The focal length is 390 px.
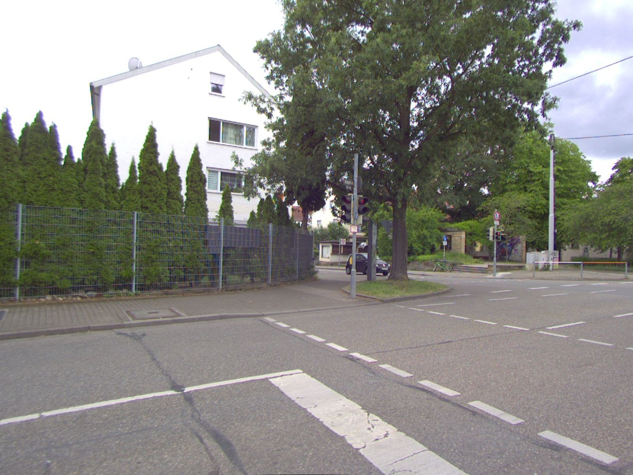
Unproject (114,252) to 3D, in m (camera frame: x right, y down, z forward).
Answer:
(-5.16, 0.38, 9.83)

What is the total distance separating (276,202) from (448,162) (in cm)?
652

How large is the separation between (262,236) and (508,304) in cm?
804

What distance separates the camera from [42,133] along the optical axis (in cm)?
908

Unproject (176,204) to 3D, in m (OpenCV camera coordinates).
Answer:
(-3.98, -0.90, 10.97)

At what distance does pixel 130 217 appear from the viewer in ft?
33.1

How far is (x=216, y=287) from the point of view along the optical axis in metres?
11.6

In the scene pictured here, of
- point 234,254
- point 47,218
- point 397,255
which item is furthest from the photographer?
point 397,255

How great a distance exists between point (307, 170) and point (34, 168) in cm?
819

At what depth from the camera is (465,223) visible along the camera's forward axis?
3932cm

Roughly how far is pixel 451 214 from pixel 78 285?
4634 centimetres

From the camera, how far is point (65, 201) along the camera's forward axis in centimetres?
919

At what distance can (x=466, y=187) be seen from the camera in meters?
44.3

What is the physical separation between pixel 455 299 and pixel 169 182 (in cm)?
898

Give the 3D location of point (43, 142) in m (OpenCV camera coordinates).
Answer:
(-6.50, -2.17, 9.10)

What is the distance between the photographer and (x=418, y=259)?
3447 centimetres

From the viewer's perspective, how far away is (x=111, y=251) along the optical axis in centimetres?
980

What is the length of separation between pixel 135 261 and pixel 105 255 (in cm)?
72

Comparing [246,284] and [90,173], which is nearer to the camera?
[90,173]

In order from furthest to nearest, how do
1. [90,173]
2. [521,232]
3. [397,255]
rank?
1. [521,232]
2. [397,255]
3. [90,173]

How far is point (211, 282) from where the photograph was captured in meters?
12.0

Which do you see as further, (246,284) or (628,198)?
(628,198)

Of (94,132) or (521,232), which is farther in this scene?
(521,232)
